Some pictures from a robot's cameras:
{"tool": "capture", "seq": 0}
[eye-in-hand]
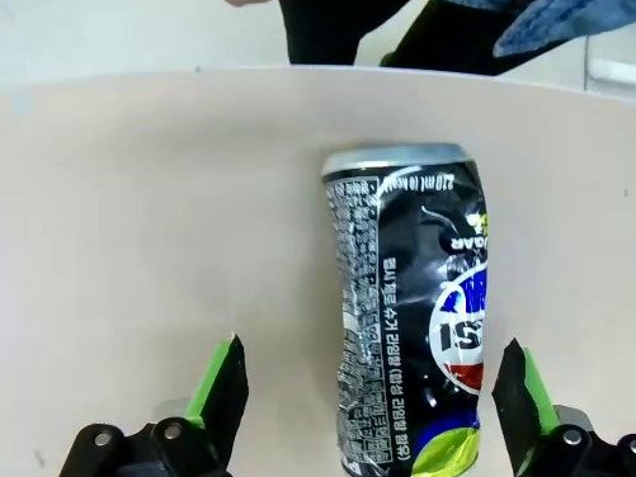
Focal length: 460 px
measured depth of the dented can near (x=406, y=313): 13 centimetres.
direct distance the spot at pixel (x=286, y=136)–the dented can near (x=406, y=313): 8 centimetres.
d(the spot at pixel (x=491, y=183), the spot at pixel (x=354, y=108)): 6 centimetres.
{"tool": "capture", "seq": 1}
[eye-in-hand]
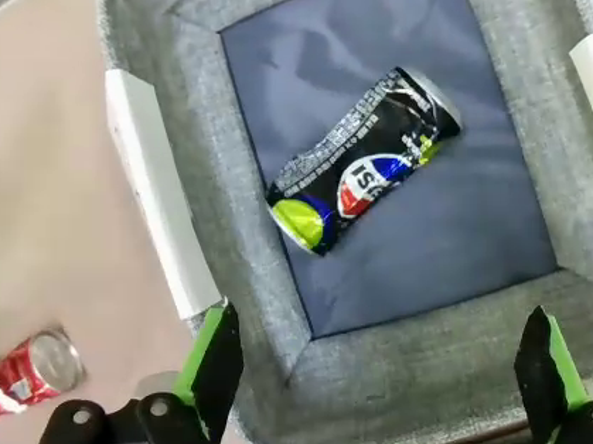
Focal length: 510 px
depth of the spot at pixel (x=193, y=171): 29 centimetres.
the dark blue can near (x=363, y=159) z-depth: 27 centimetres.
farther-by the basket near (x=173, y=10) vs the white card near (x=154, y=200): 7 centimetres.
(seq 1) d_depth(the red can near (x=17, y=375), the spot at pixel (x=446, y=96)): 5 centimetres.
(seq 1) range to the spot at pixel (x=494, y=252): 29 centimetres.
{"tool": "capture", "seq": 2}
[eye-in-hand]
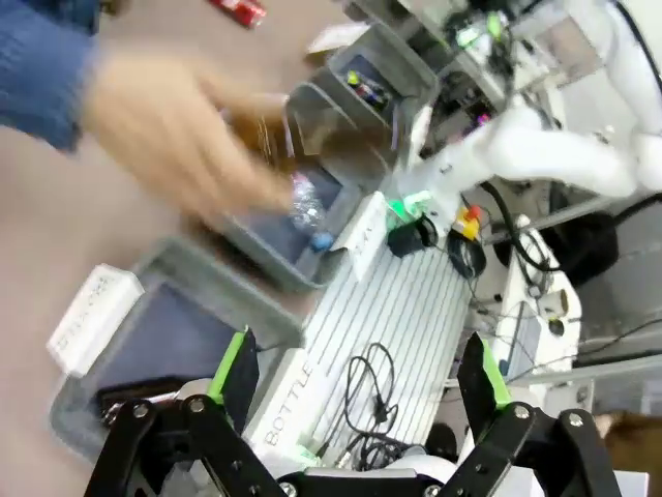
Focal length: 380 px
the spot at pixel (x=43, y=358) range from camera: 36 centimetres.
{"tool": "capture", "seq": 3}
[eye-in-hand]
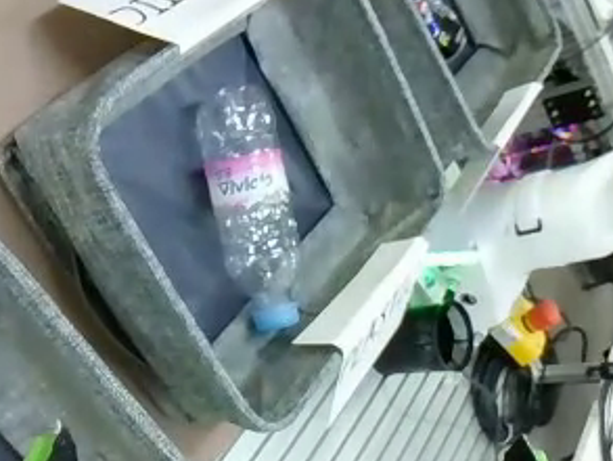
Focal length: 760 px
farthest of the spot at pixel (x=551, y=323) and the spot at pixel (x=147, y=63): The spot at pixel (x=551, y=323).
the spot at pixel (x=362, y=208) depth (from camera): 64 centimetres.
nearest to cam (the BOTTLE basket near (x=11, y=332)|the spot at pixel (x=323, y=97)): The BOTTLE basket near (x=11, y=332).
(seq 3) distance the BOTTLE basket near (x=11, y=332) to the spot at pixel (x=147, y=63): 16 centimetres.
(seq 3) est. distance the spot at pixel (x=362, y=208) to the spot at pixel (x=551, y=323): 51 centimetres.
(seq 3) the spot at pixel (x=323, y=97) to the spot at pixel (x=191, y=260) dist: 19 centimetres.
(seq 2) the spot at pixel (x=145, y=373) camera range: 43 centimetres.
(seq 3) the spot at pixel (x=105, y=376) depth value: 34 centimetres.
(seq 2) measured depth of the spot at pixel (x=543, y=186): 297 centimetres.
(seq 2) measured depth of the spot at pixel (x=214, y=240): 54 centimetres.
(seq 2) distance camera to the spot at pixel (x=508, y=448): 8 centimetres.
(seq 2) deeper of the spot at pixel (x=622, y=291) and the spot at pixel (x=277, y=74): The spot at pixel (x=622, y=291).
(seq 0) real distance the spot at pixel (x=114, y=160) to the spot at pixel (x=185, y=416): 11 centimetres.
